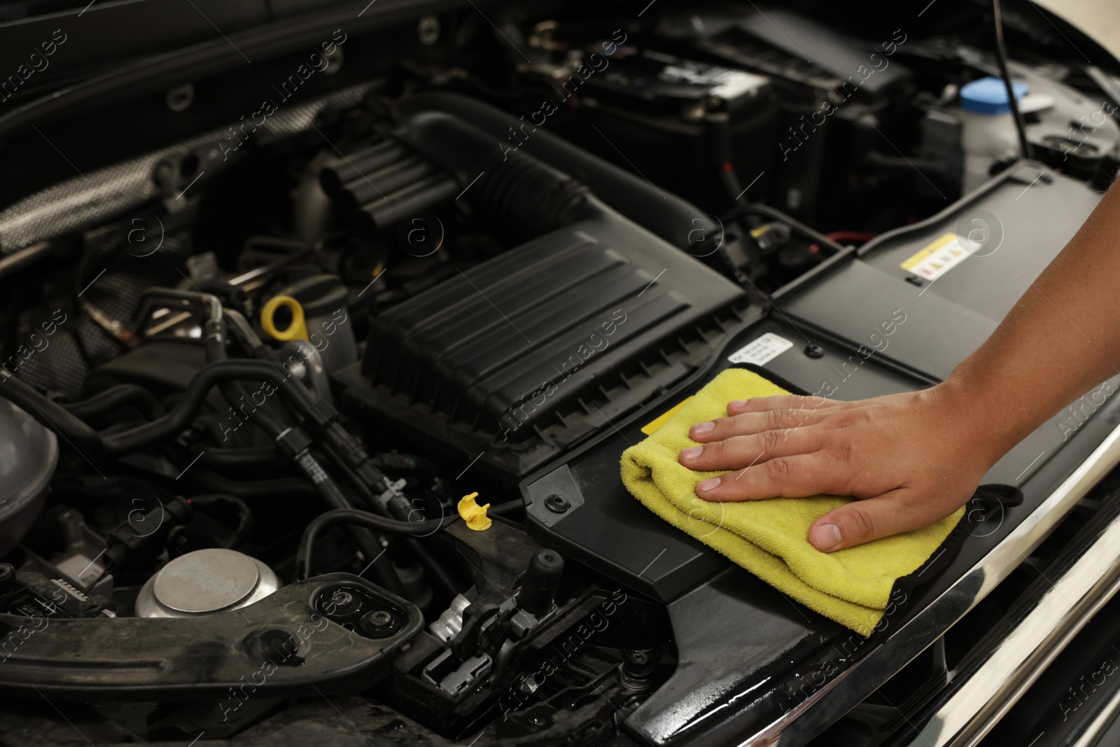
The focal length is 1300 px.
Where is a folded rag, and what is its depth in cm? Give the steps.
Pixel: (773, 520)
Endpoints: (645, 439), (890, 594)
Size in the image = √((890 − 645)² + (594 − 439)²) = 290 px
Real size ≈ 16.0 cm
Distance = focal length × real size / size in the image = 1300 × 16.0 / 290 = 71.7 cm
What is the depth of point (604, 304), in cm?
90.0
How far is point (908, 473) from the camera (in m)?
0.713
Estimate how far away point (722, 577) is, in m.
0.731
